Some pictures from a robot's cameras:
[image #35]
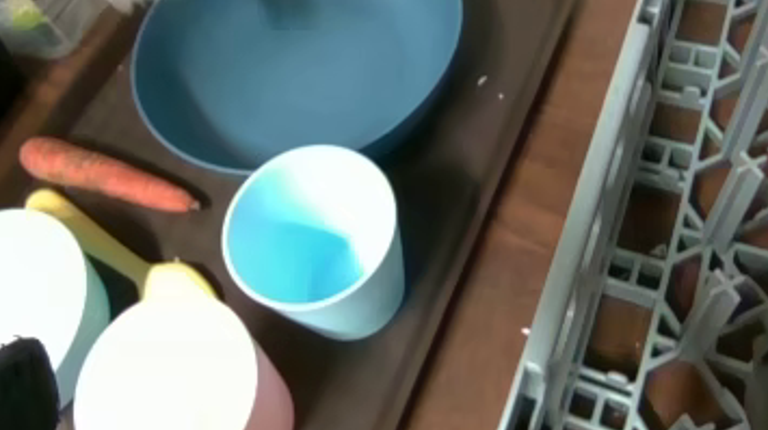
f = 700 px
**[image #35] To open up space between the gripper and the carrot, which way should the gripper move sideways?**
Right.

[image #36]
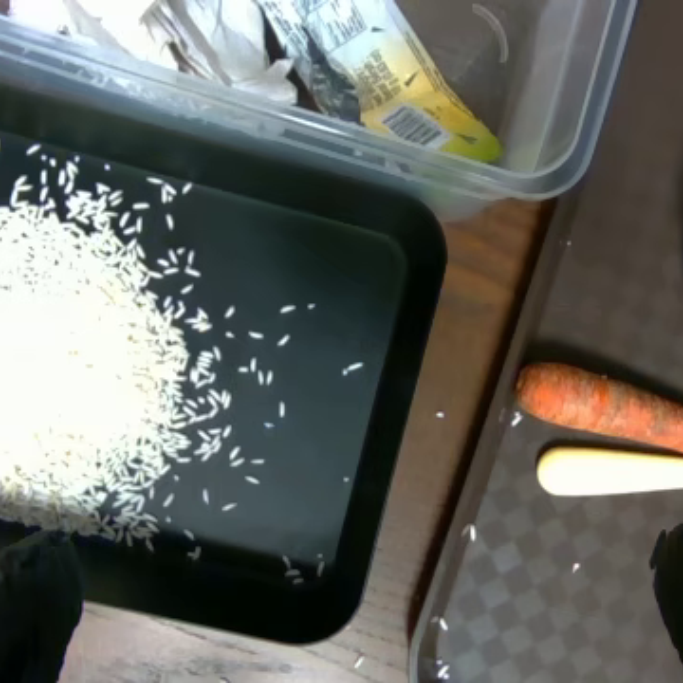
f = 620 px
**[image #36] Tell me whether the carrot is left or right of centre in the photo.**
Right.

